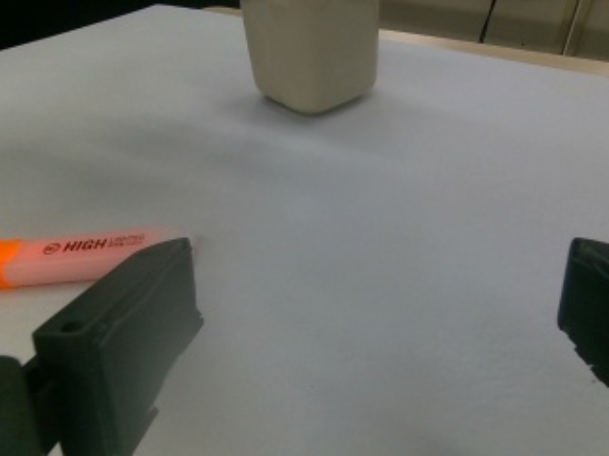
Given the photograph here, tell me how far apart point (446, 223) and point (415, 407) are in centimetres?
10.3

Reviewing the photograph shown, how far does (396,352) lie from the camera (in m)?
0.161

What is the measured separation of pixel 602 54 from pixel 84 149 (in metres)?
1.467

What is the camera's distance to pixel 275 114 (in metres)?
0.322

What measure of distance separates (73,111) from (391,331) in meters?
0.323

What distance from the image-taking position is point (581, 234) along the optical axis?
0.649 feet

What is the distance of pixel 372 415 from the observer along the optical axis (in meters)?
0.144

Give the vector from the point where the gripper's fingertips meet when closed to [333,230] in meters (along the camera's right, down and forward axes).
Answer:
(-0.003, -0.007, 0.107)

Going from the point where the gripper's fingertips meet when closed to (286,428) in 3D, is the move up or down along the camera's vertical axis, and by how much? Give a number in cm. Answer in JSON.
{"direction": "down", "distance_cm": 6.2}

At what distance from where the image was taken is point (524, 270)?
18.5cm

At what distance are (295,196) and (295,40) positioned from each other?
110 millimetres

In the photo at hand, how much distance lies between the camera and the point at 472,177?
0.242m

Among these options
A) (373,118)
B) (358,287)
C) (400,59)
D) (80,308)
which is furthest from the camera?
(400,59)

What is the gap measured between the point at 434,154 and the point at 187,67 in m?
0.271

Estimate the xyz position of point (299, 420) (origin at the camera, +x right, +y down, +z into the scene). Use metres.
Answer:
(-0.001, 0.068, 0.146)

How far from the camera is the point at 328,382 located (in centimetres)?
15.5

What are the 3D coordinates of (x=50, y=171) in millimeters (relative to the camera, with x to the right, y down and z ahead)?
(-166, -37, 286)

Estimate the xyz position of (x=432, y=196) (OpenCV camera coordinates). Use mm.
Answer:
(74, -18, 232)

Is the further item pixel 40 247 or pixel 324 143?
pixel 324 143

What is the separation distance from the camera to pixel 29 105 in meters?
0.369

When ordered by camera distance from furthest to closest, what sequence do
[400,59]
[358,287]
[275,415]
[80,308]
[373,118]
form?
[400,59] > [373,118] > [358,287] > [275,415] > [80,308]

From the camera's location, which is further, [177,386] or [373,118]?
[373,118]

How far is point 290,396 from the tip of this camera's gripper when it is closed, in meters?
0.072

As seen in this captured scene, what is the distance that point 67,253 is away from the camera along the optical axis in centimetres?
19.9

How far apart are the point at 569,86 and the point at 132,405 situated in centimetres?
38.1

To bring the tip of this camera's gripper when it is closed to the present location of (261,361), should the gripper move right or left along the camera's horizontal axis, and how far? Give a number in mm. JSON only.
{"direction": "left", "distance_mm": 35}
